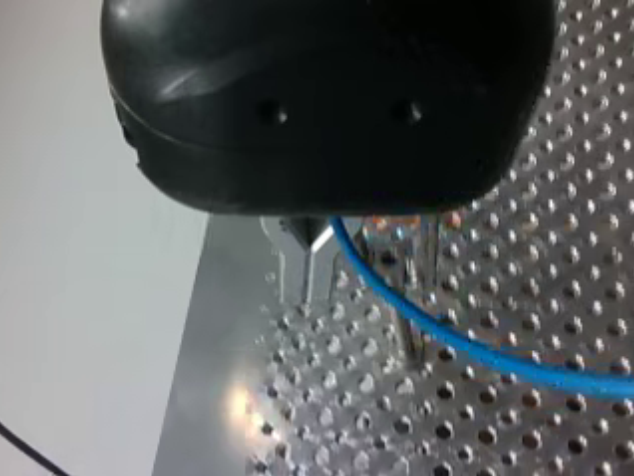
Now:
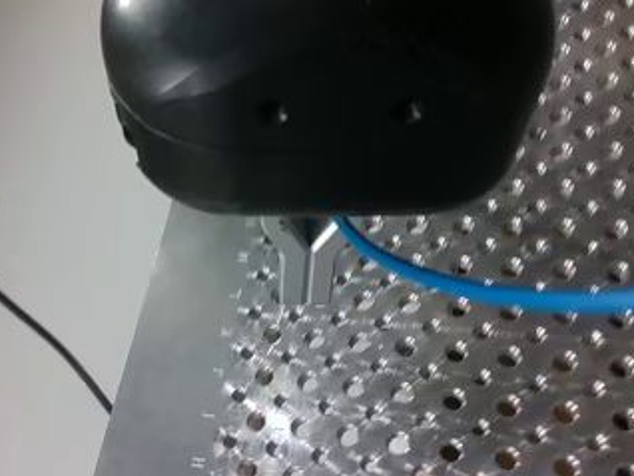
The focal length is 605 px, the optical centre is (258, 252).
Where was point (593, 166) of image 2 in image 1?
[556, 342]
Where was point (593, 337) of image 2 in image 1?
out of view
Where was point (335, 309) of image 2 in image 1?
[335, 469]
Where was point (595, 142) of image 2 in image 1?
[558, 318]
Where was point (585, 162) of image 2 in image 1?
[550, 337]
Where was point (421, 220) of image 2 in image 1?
[409, 384]
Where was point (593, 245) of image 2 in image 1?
[557, 421]
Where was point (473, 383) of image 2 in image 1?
out of view
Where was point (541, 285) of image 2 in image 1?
[514, 458]
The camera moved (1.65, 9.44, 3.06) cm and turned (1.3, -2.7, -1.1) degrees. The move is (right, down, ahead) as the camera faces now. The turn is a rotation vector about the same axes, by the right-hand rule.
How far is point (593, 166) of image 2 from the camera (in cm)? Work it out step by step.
Match in image 1: (556, 342)
Lens distortion: small
Without the rotation = (556, 342) rotated by (-1.3, 2.7, 1.1) degrees = (592, 365)
Disparity in y = 365 - 166 = 199 px
Pixels from centre = 365 - 252 = 113 px
Depth = (focal length · move down - pixels from centre · move ahead) / disparity = (605 · 9.44 - 113 · 3.06) / 199 = (5711.2 - 345.78) / 199 = 5365.42 / 199 = 27.0 cm
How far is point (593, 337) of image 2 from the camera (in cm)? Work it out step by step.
Match in image 1: out of view, so can't triangulate
Depth by eye ≈ 24.2 cm
